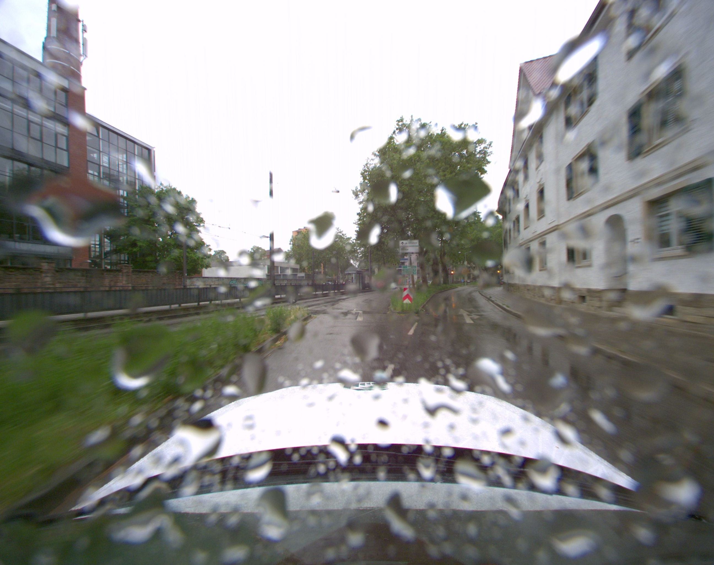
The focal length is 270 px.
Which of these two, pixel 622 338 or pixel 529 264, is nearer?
pixel 622 338

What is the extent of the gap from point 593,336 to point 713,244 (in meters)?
3.00

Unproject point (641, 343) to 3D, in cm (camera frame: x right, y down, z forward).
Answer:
(566, 125, 541)

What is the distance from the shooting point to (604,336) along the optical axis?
6.25 m

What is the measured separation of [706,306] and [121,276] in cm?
2659

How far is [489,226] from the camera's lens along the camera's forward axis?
72.1 m

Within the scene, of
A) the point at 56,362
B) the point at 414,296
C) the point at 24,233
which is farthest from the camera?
the point at 24,233

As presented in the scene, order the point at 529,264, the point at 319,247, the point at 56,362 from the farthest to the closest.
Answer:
the point at 319,247 > the point at 529,264 > the point at 56,362

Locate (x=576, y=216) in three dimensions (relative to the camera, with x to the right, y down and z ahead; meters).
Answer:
(9.07, -2.68, 11.27)

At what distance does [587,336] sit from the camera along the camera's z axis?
6.20 metres

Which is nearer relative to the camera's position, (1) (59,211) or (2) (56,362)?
(2) (56,362)

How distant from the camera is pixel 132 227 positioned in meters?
27.1

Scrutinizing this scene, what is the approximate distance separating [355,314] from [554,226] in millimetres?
10854

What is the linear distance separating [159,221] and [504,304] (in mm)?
31648

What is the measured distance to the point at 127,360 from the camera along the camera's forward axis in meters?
3.81

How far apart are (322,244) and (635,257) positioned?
59.0 meters

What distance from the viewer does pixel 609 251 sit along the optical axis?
951 centimetres

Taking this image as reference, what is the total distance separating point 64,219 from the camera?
2140 centimetres

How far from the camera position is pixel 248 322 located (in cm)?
606

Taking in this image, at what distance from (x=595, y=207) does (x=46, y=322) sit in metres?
18.5

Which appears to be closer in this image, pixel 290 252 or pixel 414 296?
pixel 414 296

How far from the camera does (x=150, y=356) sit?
13.4 ft

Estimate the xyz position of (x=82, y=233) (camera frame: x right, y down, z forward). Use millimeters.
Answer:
(-23228, -3887, 22206)
